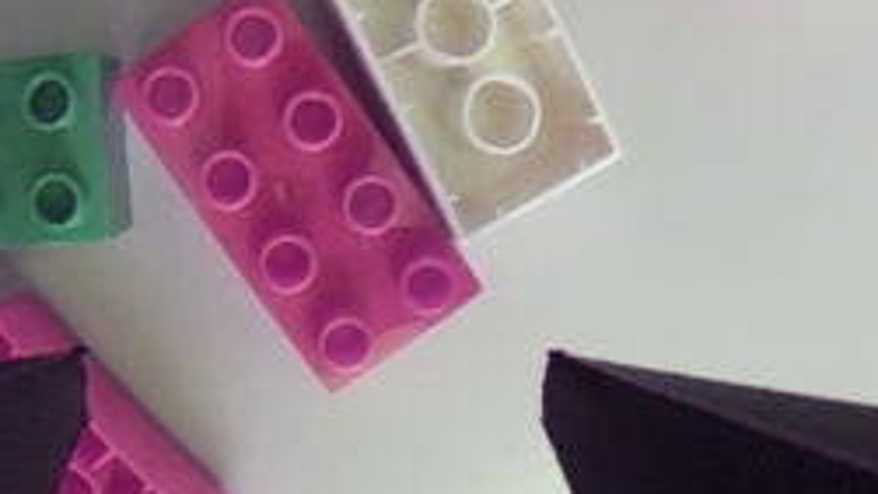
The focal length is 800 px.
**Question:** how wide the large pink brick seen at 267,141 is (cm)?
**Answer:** About 3.0 cm across.

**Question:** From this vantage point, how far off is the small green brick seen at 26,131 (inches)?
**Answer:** Looks like 4.9 in.

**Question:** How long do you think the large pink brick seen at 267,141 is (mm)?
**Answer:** I make the large pink brick seen at 267,141 about 61 mm.

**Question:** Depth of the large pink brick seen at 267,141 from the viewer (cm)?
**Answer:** About 12.7 cm.

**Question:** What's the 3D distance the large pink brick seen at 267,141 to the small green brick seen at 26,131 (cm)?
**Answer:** They're about 4.0 cm apart.

